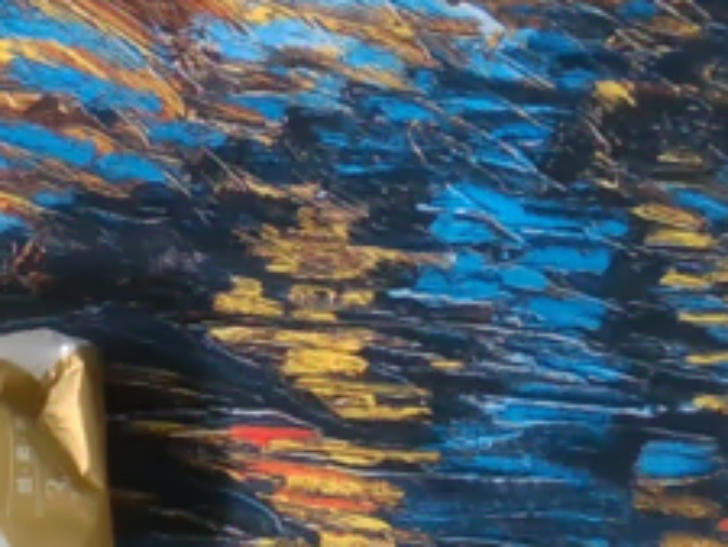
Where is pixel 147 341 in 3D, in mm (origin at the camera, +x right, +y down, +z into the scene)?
(-63, 20, 421)

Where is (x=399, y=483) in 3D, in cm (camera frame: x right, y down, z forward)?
(1.0, 6.2, 43.1)

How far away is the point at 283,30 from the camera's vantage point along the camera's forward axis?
1.410 ft

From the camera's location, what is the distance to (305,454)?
42.7 cm

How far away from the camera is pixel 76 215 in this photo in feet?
1.375

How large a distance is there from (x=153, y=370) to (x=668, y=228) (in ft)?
0.514

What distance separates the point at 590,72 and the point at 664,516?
0.132 meters

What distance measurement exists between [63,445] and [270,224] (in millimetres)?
93

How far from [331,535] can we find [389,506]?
1.9 centimetres

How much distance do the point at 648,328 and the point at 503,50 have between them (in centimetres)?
9.2

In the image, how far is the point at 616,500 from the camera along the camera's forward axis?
440 millimetres

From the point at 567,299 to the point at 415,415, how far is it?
0.056m

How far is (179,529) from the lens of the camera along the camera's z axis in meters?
0.421

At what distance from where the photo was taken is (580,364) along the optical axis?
17.30 inches

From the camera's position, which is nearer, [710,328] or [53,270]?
[53,270]

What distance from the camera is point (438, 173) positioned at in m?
0.435

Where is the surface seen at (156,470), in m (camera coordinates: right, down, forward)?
(-0.060, 0.058, 0.421)

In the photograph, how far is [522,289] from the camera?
43.8 centimetres

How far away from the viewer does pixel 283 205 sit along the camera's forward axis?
428 millimetres
